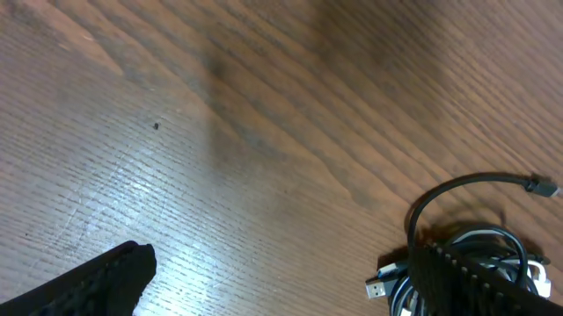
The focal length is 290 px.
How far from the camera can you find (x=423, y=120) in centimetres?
20.0

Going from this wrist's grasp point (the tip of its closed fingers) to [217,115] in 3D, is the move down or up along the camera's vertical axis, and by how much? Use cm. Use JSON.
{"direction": "up", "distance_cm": 6.0}

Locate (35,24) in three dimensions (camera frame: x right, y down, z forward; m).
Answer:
(-0.131, -0.071, 0.149)

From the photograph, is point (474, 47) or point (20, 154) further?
point (474, 47)

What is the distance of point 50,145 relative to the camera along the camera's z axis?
161mm

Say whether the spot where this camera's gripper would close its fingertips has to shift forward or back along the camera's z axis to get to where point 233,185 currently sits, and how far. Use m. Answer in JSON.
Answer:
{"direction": "forward", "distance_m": 0.089}

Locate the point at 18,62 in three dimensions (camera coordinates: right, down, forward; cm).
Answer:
(-14.1, -5.1, 15.1)

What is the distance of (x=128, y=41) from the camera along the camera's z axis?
6.22 inches

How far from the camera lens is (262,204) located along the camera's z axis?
0.624 ft

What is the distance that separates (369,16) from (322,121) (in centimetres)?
7.2

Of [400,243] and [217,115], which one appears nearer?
[217,115]

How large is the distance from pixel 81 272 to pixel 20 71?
0.14 m

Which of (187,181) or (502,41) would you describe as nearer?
(187,181)

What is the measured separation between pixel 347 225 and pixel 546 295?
0.569ft

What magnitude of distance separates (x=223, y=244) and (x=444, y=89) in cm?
18.6

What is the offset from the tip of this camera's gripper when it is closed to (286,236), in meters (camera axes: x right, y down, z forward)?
(0.003, 0.020, 0.102)

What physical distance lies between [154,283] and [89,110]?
0.382ft

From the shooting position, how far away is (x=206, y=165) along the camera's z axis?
0.586 feet

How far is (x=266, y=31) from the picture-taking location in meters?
0.17

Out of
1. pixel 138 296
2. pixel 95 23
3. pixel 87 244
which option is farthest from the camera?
pixel 87 244

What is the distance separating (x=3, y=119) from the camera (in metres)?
0.15

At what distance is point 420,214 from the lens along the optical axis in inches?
8.44

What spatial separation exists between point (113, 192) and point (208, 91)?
8.4 cm

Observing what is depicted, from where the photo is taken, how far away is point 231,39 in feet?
0.55

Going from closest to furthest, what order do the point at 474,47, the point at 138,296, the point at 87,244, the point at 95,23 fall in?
the point at 138,296
the point at 95,23
the point at 87,244
the point at 474,47

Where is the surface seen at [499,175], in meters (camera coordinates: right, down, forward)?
(0.167, 0.013, 0.220)

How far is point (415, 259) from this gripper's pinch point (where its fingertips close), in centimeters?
4.4
